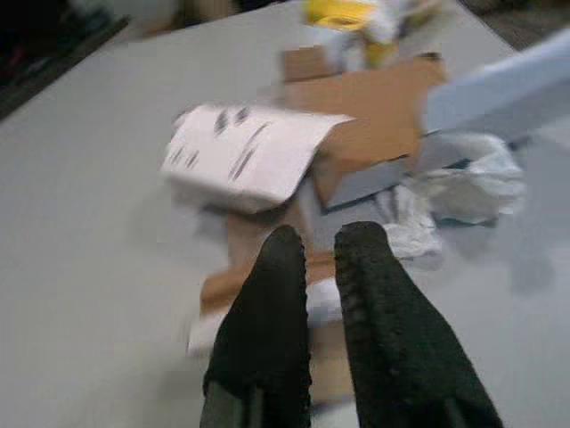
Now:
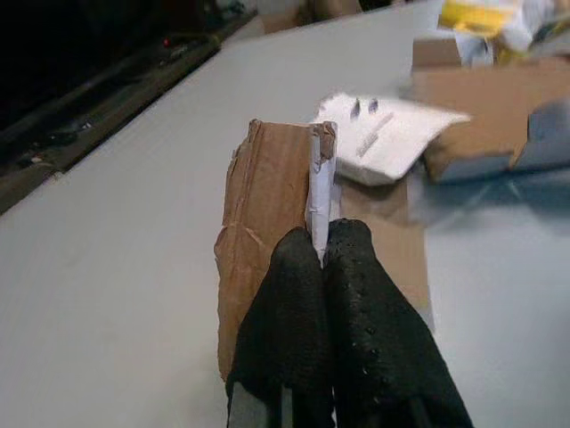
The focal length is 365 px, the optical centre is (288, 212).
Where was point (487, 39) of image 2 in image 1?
[353, 33]
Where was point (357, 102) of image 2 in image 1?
[221, 114]
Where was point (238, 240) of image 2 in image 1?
moved
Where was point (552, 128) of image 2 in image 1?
[438, 131]
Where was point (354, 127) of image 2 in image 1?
[220, 145]
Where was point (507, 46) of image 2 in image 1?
[373, 40]
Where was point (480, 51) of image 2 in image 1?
[351, 48]
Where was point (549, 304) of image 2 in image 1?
[469, 341]
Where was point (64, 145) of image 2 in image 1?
out of view
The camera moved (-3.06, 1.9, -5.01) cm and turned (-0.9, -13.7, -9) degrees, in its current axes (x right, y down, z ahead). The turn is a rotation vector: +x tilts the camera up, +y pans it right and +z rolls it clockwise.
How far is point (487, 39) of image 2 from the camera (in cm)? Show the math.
Match in image 1: (353, 33)
Lens distortion: small
Corrected for the turn = (353, 33) rotated by (0.9, 13.7, 9) degrees = (481, 31)
Shift in y = 31 - 39 = -8 px, too small to triangulate
Depth ≈ 35.2 cm
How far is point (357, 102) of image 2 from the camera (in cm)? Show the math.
Match in image 1: (221, 114)
Lens distortion: small
Corrected for the turn = (221, 114) rotated by (0.9, 13.7, 9) degrees = (325, 106)
Shift in x = 325 - 357 = -32 px
Pixels from centre = 325 - 288 = 37 px
Depth = (focal length × move right - pixels from centre × move ahead) / shift = (365 × (-3.06) - 37 × (-5.01)) / (-32) = (-1116.9 - (-185.37)) / (-32) = -931.53 / (-32) = 29.1 cm
